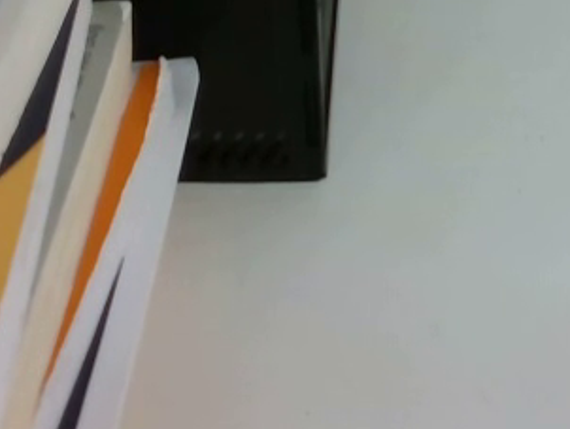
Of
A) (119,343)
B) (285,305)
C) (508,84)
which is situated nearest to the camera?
(119,343)

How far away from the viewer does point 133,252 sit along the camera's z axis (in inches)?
11.44

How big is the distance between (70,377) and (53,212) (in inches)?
1.49

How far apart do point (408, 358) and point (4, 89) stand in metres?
0.139

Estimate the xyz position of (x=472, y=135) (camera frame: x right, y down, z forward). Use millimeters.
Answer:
(64, -27, 388)

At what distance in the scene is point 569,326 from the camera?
12.79 inches

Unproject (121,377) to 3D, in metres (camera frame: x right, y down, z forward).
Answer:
(-0.037, 0.037, 0.268)

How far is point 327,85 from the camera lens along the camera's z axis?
383mm

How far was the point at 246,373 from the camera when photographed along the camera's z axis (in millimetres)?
319

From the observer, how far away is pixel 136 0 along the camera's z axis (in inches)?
13.01

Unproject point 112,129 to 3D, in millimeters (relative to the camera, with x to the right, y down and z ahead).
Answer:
(-44, -22, 298)

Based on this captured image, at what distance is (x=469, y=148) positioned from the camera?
383 mm

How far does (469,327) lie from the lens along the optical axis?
327 millimetres

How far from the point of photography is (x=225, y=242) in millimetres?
357

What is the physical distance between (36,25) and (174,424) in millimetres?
114

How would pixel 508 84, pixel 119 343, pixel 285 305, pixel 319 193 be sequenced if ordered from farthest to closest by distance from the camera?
1. pixel 508 84
2. pixel 319 193
3. pixel 285 305
4. pixel 119 343

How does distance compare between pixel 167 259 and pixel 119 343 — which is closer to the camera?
pixel 119 343

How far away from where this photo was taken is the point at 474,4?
1.469 ft

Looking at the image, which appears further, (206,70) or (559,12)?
(559,12)

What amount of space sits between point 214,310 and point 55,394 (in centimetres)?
9.1

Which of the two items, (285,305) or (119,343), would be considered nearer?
(119,343)

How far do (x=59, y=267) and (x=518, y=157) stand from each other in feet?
0.600

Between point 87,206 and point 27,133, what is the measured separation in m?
0.032
